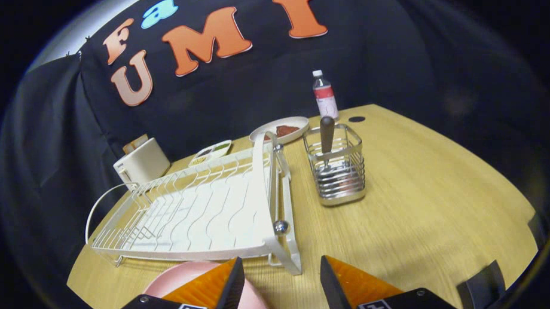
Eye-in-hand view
Question: How far away does the dark-handled spoon seen at (327, 134) sit from the point where this was shot in meters? Reply in plain English.
Answer: The z-distance from the camera to the dark-handled spoon seen at (327, 134) is 0.166 meters.

Question: camera to the bottle seen at (325, 95) distance pls
Report lengths in meters. Reply in plain English.
Answer: The bottle seen at (325, 95) has a depth from the camera of 0.539 meters.

Question: Is the white toaster-like box seen at (144, 162) nearer than 1 meter to the camera or not? Yes or no?
Answer: Yes.

Question: Tell me the distance between the camera and the white dish rack seen at (200, 211). Report lengths in meters. Reply in plain English.
Answer: The photo places the white dish rack seen at (200, 211) at a depth of 0.337 meters.

